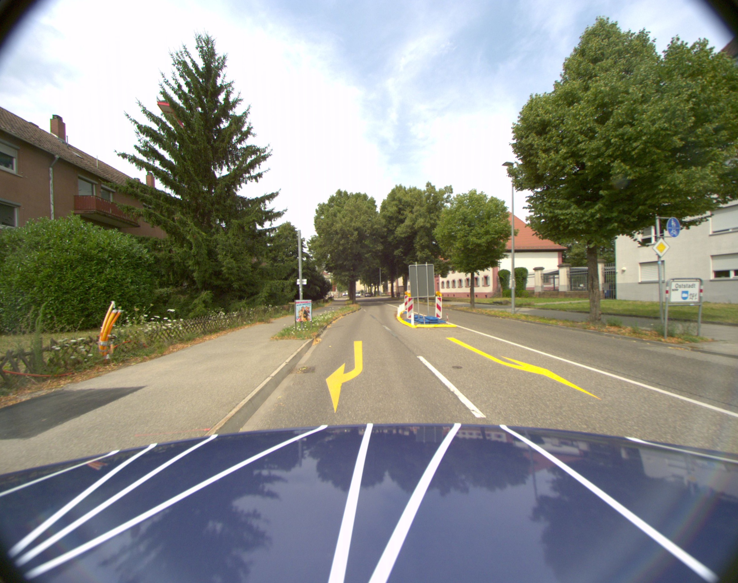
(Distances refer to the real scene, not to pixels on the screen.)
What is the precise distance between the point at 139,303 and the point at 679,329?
861 inches

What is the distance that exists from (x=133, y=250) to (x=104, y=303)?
9.61 ft

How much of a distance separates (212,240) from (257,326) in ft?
20.4

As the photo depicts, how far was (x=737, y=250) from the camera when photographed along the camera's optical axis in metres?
14.4

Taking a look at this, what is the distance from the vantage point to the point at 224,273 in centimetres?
1470

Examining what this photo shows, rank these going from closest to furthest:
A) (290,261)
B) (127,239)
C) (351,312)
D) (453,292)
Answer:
1. (127,239)
2. (351,312)
3. (290,261)
4. (453,292)

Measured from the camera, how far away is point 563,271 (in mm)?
26065

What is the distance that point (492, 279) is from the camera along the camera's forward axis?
127ft

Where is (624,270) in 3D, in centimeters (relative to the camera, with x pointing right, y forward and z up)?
(1984, 2022, 184)

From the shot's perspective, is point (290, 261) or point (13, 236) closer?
point (13, 236)

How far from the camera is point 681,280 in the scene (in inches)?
665

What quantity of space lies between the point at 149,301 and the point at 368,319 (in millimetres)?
11262

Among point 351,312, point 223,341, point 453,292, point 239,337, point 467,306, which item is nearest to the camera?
point 223,341

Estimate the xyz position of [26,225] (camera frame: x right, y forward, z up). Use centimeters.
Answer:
(-1425, 1075, 287)

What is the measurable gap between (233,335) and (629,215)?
1470 cm

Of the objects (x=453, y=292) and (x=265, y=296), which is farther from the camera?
(x=453, y=292)

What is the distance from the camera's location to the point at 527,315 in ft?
49.3

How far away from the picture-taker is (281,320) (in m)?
15.1

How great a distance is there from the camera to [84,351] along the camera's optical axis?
5343 millimetres

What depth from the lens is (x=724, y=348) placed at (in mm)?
6720

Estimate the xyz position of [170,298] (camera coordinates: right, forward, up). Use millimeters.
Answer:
(-11842, 15361, -256)

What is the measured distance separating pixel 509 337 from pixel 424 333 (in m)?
3.00

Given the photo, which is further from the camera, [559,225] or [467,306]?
[467,306]
